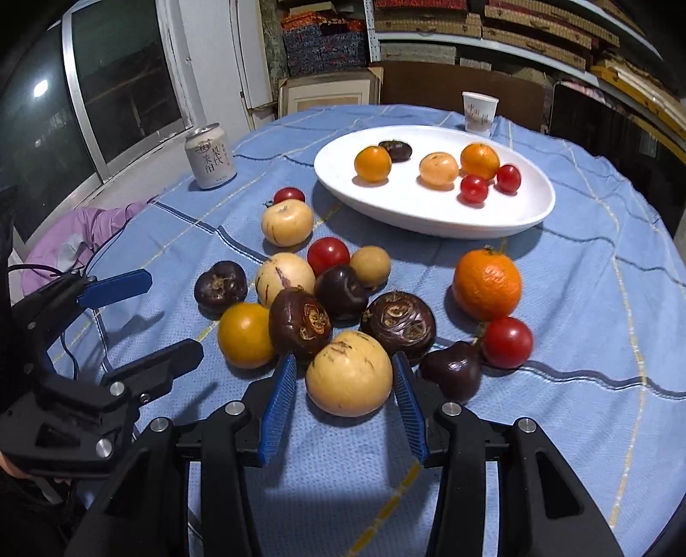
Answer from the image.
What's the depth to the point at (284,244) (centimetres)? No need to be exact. 20
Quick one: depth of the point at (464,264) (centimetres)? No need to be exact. 14
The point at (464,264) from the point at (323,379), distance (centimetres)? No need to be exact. 10
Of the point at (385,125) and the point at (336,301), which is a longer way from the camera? point at (385,125)
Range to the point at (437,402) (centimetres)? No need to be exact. 8
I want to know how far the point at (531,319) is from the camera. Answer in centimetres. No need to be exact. 15
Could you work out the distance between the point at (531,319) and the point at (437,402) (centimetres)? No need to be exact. 11
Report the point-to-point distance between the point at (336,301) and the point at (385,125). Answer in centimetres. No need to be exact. 45
